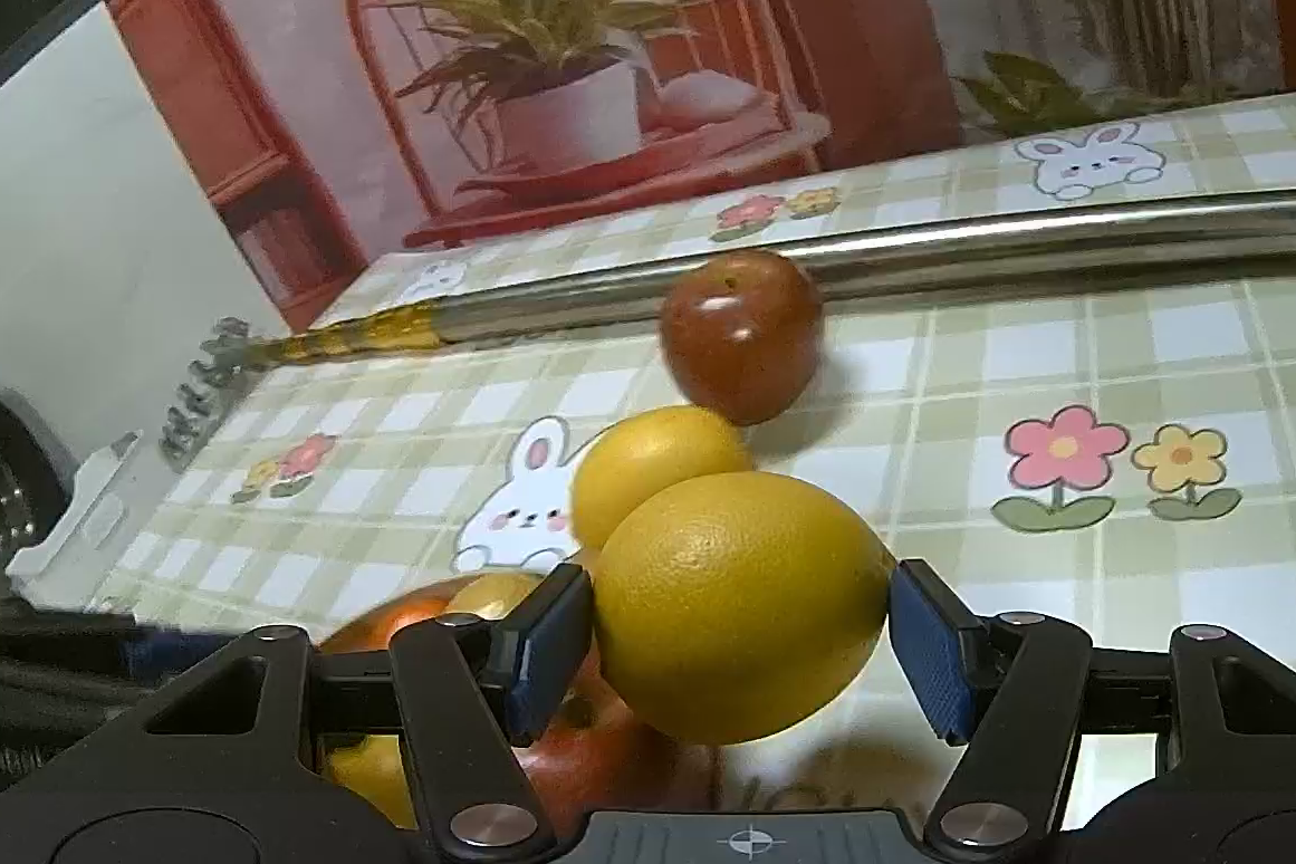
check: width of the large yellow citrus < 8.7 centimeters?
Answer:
Yes
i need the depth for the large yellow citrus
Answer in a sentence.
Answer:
In camera coordinates, the large yellow citrus has a depth of 12.3 centimeters.
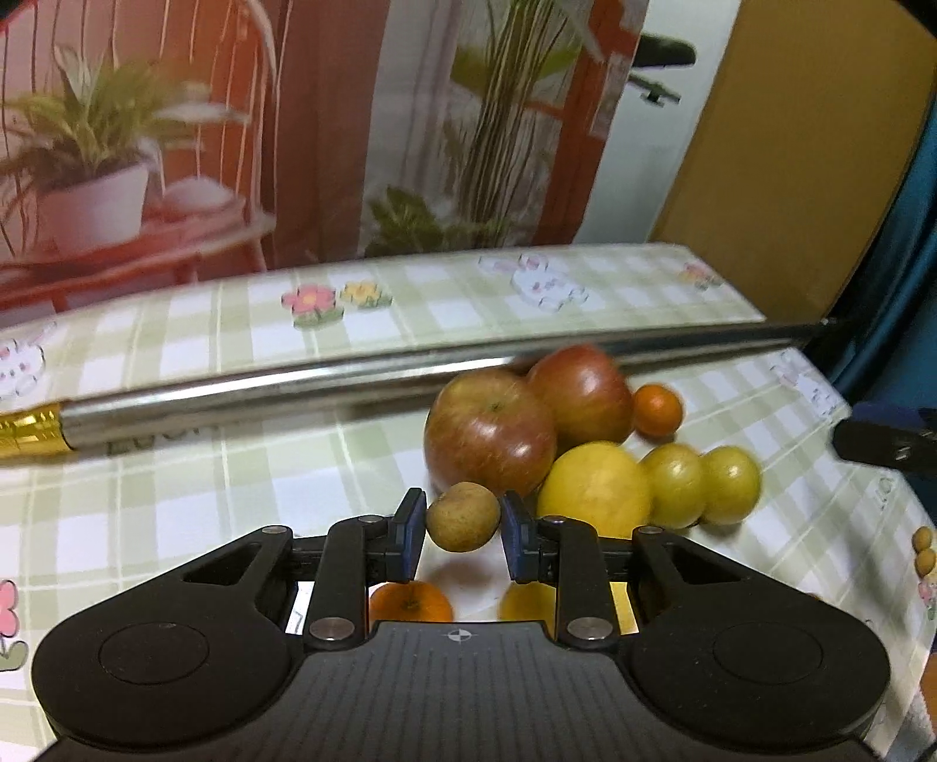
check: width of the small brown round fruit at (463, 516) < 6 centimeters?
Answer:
Yes
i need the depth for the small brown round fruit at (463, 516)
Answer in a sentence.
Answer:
In camera coordinates, the small brown round fruit at (463, 516) has a depth of 13.8 centimeters.
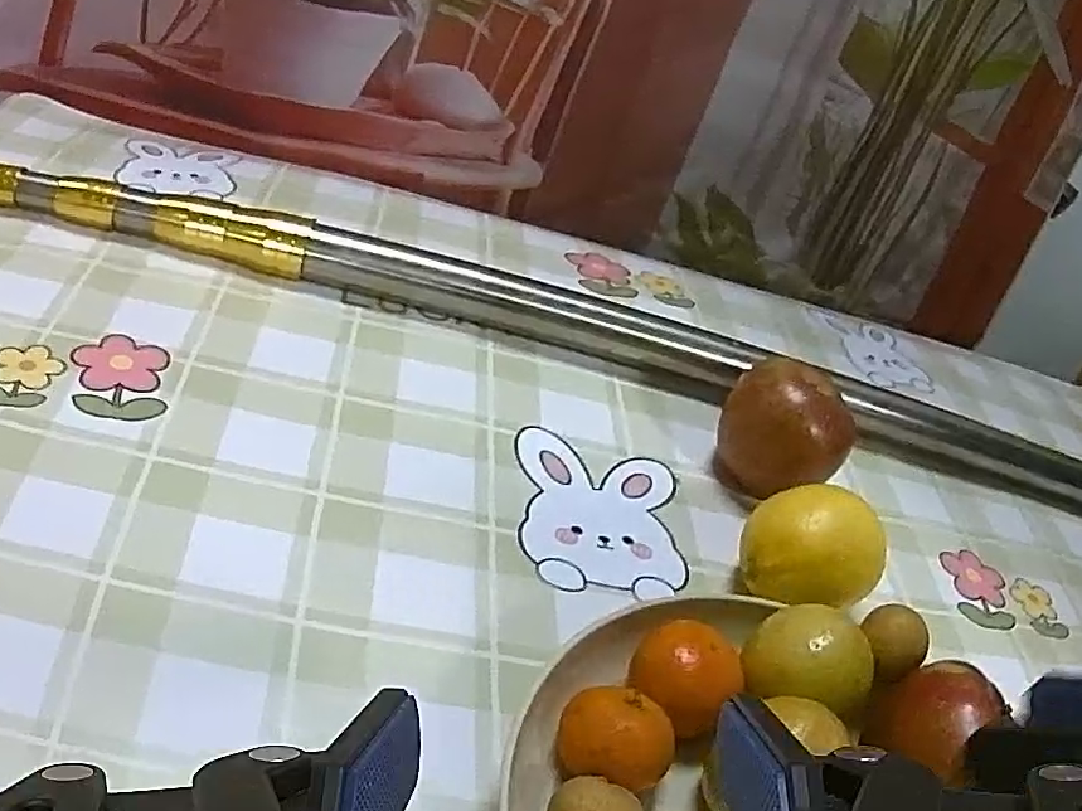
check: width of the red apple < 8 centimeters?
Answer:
Yes
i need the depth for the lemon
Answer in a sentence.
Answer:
In camera coordinates, the lemon has a depth of 34.0 centimeters.
